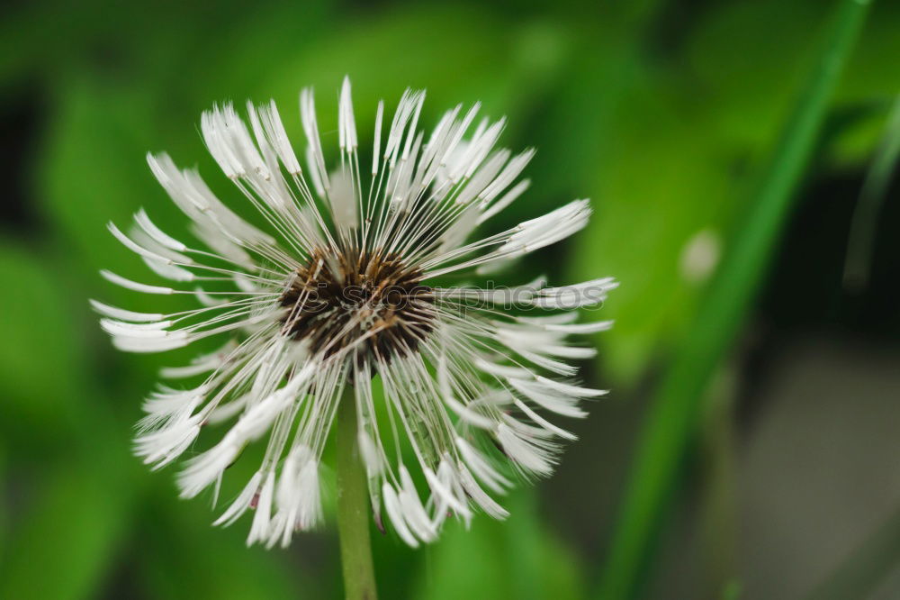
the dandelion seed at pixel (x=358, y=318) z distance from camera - 3.5 inches
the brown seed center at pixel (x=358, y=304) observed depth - 3.6 inches
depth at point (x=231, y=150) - 3.7 inches
